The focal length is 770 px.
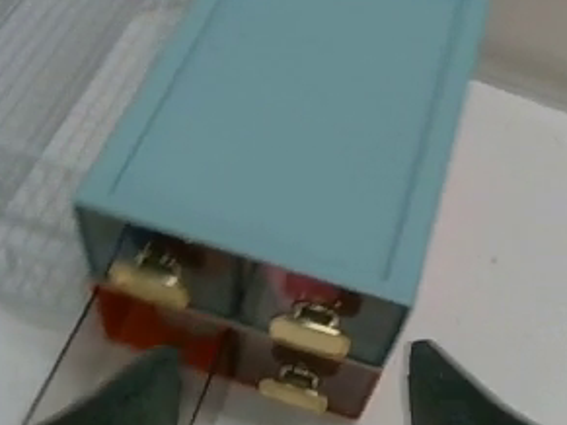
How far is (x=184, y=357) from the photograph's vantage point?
0.456 meters

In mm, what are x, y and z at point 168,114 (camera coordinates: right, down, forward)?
(-57, -49, 391)

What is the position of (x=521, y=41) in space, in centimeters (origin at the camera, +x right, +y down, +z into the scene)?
(19.4, -13.8, 62.7)

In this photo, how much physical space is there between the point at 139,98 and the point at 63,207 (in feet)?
0.543

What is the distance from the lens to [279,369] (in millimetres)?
425

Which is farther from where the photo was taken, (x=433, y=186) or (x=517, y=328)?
(x=517, y=328)

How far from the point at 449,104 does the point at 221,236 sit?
150mm

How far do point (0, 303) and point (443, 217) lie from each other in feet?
1.001

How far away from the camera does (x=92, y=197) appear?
35.6 cm

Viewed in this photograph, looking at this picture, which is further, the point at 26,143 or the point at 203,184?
the point at 26,143

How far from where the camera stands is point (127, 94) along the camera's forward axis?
1.967 ft

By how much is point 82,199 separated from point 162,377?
24.2 centimetres

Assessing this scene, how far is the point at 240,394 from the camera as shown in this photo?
0.462 meters

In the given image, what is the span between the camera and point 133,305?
421 mm

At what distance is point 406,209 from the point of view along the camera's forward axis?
37.0cm

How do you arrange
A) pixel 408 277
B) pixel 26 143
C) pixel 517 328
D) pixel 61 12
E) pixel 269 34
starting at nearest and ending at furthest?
pixel 408 277, pixel 269 34, pixel 517 328, pixel 26 143, pixel 61 12

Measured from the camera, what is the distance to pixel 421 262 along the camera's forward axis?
0.353m

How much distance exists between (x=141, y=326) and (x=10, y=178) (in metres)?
0.173

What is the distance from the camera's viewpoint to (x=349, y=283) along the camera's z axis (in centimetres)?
34.2

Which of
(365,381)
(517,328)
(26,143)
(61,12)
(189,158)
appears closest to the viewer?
(189,158)

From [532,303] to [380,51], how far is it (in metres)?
0.209

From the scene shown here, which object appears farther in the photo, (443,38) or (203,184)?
(443,38)

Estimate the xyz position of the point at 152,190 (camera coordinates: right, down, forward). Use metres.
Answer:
(-0.060, -0.010, 0.363)
